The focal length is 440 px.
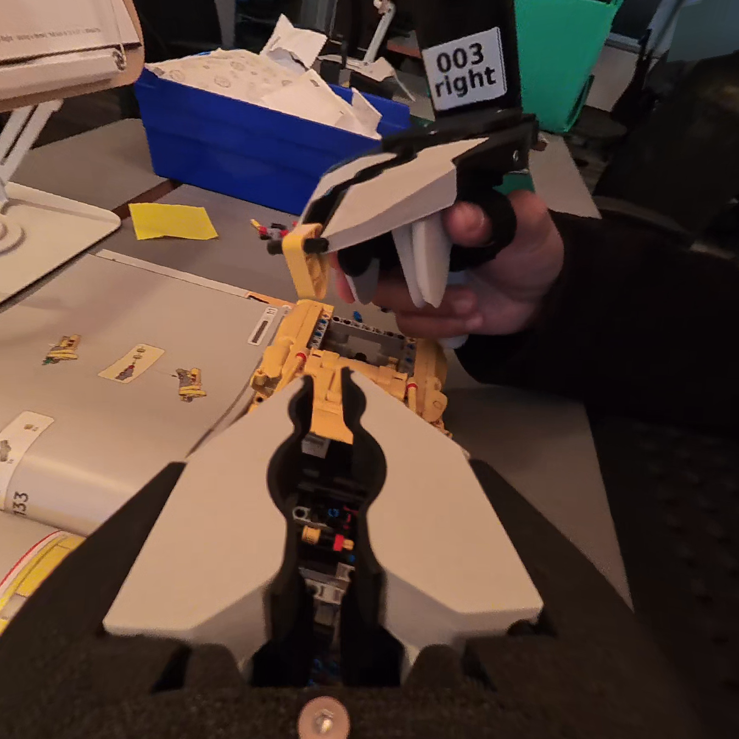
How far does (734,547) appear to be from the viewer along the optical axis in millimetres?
269

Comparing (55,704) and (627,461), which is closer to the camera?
(55,704)

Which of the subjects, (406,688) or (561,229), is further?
(561,229)

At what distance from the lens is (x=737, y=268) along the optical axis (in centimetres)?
33.6

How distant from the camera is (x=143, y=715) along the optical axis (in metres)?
0.044

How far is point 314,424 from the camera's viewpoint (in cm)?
20.8

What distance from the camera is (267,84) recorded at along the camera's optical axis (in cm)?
56.8

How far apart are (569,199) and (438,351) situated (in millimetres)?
699

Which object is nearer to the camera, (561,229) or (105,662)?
(105,662)

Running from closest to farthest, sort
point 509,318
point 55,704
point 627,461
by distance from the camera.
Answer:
point 55,704 → point 509,318 → point 627,461

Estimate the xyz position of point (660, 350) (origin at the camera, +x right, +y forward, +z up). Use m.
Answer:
(0.195, 0.322, 0.009)

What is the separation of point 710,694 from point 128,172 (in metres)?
0.678

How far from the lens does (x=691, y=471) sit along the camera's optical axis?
1.032ft

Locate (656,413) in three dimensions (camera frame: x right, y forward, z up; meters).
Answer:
(0.209, 0.343, -0.036)

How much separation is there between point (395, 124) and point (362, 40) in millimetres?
2955

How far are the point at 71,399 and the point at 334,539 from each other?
165 millimetres

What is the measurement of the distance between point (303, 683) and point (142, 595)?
0.434 feet

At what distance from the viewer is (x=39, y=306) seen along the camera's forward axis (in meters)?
0.319

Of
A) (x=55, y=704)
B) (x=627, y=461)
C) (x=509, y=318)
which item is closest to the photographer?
(x=55, y=704)

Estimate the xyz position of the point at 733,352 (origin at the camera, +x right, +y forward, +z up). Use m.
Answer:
(0.245, 0.326, 0.008)

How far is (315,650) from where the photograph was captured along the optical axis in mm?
169

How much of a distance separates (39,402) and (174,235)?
0.877ft

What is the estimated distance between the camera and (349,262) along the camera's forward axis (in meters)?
0.203
